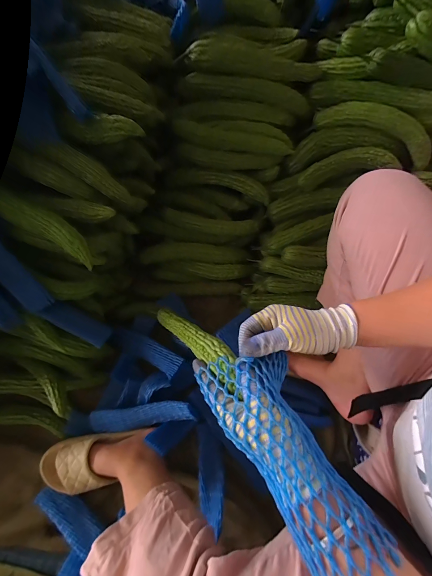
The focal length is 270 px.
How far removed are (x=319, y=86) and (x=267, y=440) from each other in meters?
0.652

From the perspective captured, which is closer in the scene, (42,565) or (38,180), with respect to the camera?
(38,180)

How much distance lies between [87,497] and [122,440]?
0.153m

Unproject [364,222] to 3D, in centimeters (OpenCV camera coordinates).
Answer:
(23.8, -10.6, 43.2)

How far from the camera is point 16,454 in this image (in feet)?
1.932

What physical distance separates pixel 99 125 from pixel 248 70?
308mm

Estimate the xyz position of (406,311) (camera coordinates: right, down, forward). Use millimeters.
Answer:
(210, 26, 297)

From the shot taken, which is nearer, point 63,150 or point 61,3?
point 63,150

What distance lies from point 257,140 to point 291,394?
1.813 feet

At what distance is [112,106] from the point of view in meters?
0.501

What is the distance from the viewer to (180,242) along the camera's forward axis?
0.689 meters

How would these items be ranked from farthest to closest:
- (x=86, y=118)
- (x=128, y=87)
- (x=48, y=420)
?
(x=48, y=420), (x=128, y=87), (x=86, y=118)

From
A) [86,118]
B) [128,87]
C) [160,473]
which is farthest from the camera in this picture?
[128,87]

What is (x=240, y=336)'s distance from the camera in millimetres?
323

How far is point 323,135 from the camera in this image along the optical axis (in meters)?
0.574

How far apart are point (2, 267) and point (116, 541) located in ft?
1.490

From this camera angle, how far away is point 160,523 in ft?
1.104

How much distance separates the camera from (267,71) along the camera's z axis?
0.526 meters

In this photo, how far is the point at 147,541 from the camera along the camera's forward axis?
31.1 centimetres

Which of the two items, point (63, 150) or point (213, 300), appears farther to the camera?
point (213, 300)

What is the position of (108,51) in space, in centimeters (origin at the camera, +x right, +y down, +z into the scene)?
(-20.5, -45.0, 51.1)

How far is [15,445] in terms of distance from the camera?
592mm

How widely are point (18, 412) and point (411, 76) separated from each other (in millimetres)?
1041
